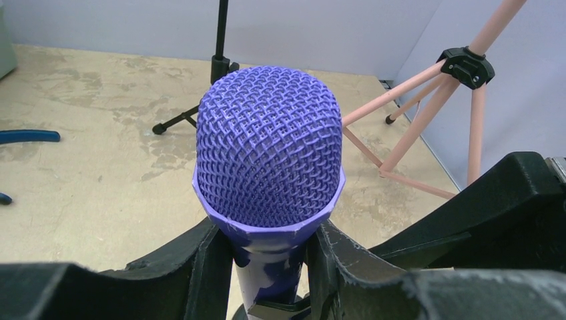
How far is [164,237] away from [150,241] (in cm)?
1.7

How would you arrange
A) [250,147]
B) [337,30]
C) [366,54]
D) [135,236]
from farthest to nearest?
[366,54], [337,30], [135,236], [250,147]

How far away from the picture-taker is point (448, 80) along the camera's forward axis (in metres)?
0.35

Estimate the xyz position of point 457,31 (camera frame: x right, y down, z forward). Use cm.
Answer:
(38.2, -29.0, 63.7)

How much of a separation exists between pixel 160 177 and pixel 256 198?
392 mm

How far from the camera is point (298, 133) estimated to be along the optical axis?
0.08 m

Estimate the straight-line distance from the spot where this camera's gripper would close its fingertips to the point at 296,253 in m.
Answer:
0.04

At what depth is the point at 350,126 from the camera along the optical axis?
625 mm

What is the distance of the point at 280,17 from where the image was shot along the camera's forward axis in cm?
63.0

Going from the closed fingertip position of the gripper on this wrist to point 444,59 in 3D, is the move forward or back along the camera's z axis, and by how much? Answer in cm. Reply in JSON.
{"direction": "forward", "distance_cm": 18.8}

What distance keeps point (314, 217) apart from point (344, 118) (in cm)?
32.5

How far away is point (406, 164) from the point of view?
0.59 m

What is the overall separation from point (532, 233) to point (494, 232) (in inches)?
0.51

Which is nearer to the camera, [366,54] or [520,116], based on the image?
[520,116]

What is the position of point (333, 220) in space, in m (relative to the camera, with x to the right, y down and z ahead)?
(0.073, 0.093, 0.452)

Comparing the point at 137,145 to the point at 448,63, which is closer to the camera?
the point at 448,63

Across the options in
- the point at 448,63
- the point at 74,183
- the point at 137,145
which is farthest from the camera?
the point at 137,145

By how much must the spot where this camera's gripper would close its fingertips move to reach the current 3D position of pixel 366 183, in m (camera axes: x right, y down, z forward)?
(0.153, 0.016, 0.375)

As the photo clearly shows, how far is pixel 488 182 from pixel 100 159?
1.547ft

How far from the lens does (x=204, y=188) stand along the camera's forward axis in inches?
3.45

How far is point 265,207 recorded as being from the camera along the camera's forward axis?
8.1cm

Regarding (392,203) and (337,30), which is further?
(337,30)

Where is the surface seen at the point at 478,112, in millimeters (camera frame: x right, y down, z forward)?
(229, -58, 341)

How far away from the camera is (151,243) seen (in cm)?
36.2

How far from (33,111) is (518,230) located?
23.80 inches

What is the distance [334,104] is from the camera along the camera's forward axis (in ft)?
0.28

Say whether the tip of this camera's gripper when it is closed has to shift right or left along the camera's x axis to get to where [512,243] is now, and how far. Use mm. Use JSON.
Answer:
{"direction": "right", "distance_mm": 100}
